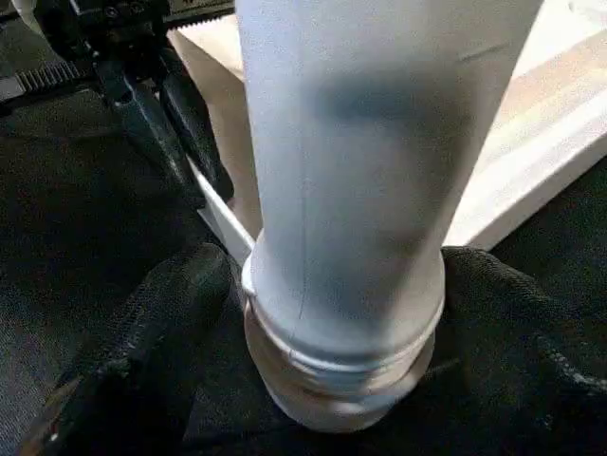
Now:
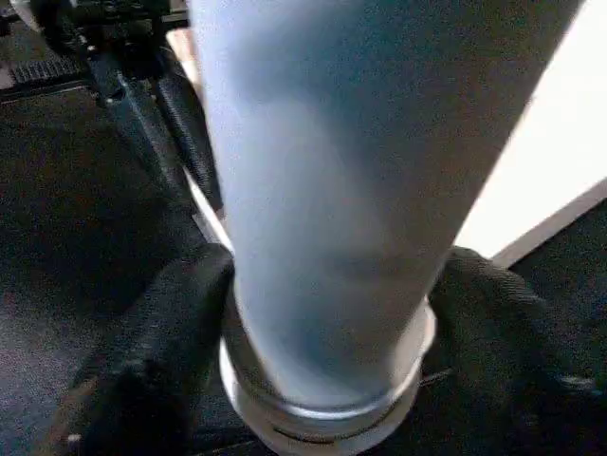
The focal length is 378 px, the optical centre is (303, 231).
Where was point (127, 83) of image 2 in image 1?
[132, 85]
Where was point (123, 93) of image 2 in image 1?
[130, 95]
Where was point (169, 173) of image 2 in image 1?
[177, 170]
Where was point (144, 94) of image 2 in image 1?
[149, 95]
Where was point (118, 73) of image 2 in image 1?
[123, 76]
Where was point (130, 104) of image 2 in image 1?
[137, 105]
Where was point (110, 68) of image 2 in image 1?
[115, 72]
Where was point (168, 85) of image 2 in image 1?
[171, 84]
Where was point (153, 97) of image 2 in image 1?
[156, 97]
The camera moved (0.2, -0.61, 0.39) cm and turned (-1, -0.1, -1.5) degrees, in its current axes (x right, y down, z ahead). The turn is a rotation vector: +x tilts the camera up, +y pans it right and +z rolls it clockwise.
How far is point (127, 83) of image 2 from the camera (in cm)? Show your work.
In image 1: (132, 85)
Lens distortion: small
With the camera's turn undone = (132, 85) rotated by (1, 0.1, 1.5) degrees = (136, 73)
Shift in y = 73 - 83 = -10 px
Pixels from centre = 73 - 231 = -158 px
Depth = (focal length * move down - pixels from centre * move ahead) / shift = (378 * (-0.61) - (-158) * 0.39) / (-10) = (-230.58 - (-61.62)) / (-10) = -168.96 / (-10) = 16.9 cm
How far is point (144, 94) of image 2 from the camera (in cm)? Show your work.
In image 1: (149, 95)
Lens distortion: small
With the camera's turn undone = (149, 95) rotated by (1, 0.1, 1.5) degrees = (152, 84)
Shift in y = 84 - 94 = -10 px
Pixels from centre = 84 - 231 = -147 px
Depth = (focal length * move down - pixels from centre * move ahead) / shift = (378 * (-0.61) - (-147) * 0.39) / (-10) = (-230.58 - (-57.33)) / (-10) = -173.25 / (-10) = 17.3 cm
